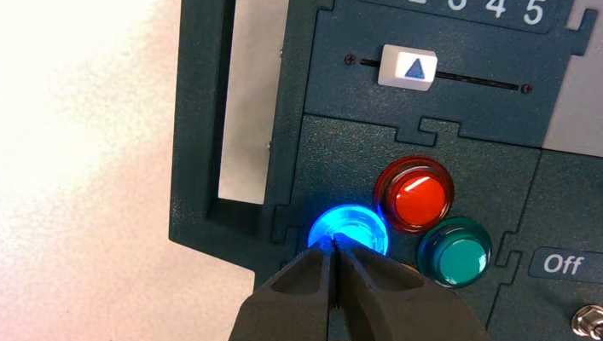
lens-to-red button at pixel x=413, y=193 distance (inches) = 5.6
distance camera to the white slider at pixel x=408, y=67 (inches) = 5.0
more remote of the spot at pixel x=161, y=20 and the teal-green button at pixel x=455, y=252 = spot at pixel x=161, y=20
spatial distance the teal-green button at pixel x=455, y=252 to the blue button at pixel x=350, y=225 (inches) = 1.8
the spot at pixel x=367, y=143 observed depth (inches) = 5.7
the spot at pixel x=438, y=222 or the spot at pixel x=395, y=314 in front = spot at pixel x=395, y=314
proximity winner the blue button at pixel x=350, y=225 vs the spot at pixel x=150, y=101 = blue button at pixel x=350, y=225
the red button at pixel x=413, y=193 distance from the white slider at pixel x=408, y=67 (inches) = 1.9
